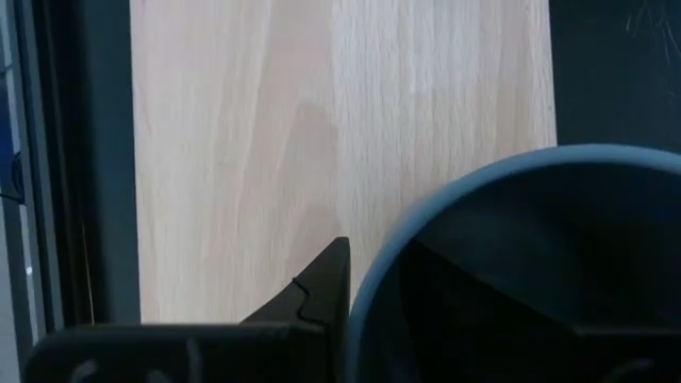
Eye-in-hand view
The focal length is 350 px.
The z-distance from the camera to the point at (x=602, y=60) is 18 cm.
The point at (x=616, y=118) is at a depth of 18 cm.
Of the point at (x=476, y=309) and the point at (x=635, y=48), the lower depth value goes to the point at (x=476, y=309).
The distance of the point at (x=635, y=48) from the point at (x=445, y=313) is about 20 cm.
The distance separating the point at (x=616, y=118) and the point at (x=43, y=313) is roughly 36 cm.
In this image, the depth of the point at (x=43, y=313) is roughly 22 cm.
